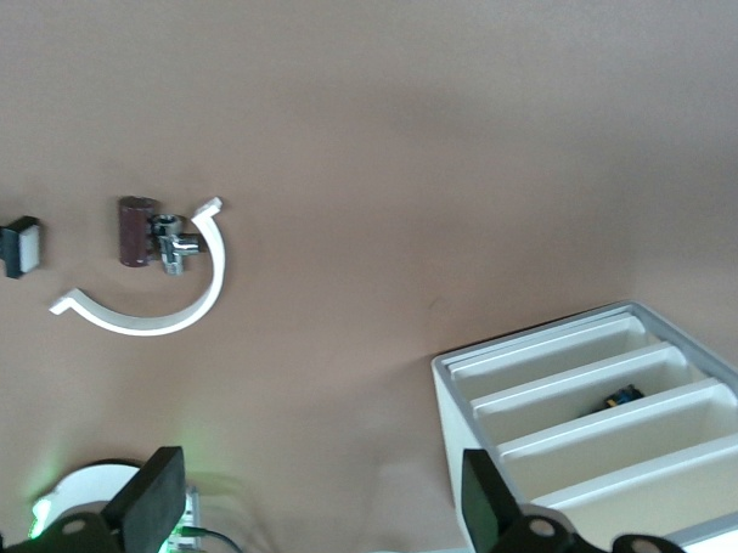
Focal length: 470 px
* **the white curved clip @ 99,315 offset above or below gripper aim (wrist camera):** 17 mm up
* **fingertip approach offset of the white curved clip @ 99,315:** 310 mm
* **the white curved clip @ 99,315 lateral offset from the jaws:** 246 mm left
